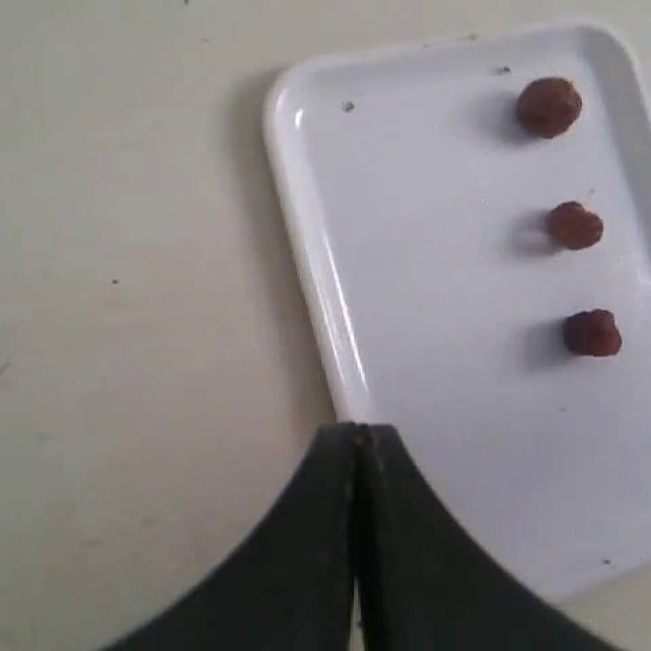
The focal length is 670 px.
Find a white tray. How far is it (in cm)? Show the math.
Pixel: (582, 468)
Opposite edges: (428, 45), (595, 584)
Size in the image = sqrt((595 - 428)^2 + (584 - 45)^2) = 564 px
True size ≈ 26.2 cm
Depth = focal length * true size / size in the image = 670 * 26.2 / 564 = 31.1 cm
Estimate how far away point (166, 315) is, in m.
0.28
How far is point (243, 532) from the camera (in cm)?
27.6
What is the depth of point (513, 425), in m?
0.31
